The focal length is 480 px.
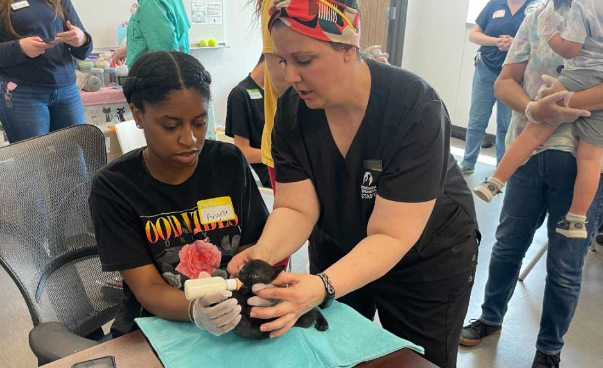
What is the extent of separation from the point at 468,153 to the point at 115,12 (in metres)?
3.16

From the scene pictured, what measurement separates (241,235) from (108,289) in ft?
1.44

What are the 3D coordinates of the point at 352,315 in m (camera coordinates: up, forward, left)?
(-0.28, 1.01, -0.11)

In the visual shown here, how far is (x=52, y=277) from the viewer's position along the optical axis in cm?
121

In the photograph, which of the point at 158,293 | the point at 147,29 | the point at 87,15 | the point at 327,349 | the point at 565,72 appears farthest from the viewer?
the point at 87,15

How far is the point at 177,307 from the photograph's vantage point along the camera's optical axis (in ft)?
3.32

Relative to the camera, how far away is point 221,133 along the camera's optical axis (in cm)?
352

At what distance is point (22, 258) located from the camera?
1.11m

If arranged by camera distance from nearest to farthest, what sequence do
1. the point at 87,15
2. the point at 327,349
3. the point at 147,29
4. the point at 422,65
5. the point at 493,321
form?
the point at 327,349, the point at 493,321, the point at 147,29, the point at 87,15, the point at 422,65

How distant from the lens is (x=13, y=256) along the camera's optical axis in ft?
3.55

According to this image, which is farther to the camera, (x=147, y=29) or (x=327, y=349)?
(x=147, y=29)

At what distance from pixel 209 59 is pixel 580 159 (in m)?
3.65

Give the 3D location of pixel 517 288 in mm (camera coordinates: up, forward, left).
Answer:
(-556, 2562, -1156)

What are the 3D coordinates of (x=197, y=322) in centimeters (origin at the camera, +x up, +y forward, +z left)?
(-27, 93, 20)

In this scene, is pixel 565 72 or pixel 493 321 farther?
pixel 493 321

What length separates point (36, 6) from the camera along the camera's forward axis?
2305mm

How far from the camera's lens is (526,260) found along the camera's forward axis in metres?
2.84

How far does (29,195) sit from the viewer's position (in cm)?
115

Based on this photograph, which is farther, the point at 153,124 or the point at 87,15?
the point at 87,15

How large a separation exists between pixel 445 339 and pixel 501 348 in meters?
1.08

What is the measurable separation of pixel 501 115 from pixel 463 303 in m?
3.12

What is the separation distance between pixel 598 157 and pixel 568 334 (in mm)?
1009

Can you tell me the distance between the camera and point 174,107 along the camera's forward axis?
1105mm
